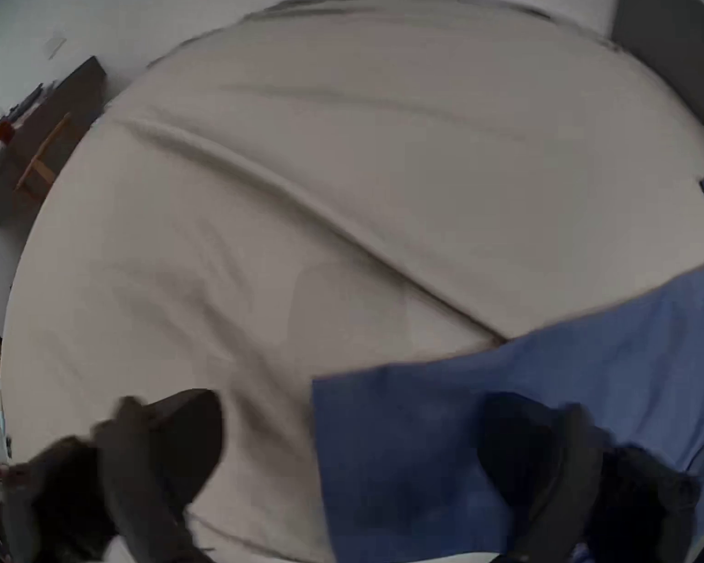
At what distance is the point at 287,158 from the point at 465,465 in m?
0.20

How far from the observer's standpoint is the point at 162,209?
0.532ft

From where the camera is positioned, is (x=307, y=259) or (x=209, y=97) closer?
(x=307, y=259)

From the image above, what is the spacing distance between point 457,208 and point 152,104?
1.659 ft

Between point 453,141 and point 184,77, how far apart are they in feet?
1.65

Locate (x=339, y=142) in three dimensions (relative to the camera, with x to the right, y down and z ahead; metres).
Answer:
(-0.009, -0.095, 0.161)

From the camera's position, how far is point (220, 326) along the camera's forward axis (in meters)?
0.12

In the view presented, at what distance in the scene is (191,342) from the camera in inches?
4.65

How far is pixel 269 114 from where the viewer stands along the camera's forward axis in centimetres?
19.0

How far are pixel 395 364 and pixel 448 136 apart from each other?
151 millimetres

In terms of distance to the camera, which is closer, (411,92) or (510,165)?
(510,165)

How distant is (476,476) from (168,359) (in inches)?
6.22

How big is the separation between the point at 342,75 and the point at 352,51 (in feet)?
0.27

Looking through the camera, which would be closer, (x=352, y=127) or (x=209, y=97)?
(x=352, y=127)

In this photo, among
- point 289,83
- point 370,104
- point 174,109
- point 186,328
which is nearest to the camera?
point 186,328

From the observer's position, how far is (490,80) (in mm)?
183

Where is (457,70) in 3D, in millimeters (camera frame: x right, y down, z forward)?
(108, -217, 194)

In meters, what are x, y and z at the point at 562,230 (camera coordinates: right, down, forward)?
(0.122, -0.028, 0.117)

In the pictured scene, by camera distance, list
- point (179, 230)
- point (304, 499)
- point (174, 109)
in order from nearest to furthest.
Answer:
point (304, 499) < point (179, 230) < point (174, 109)

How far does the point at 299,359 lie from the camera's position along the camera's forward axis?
0.11 meters

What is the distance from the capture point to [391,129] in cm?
16.1

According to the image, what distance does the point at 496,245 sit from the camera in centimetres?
11.8

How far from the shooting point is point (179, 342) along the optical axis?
119mm
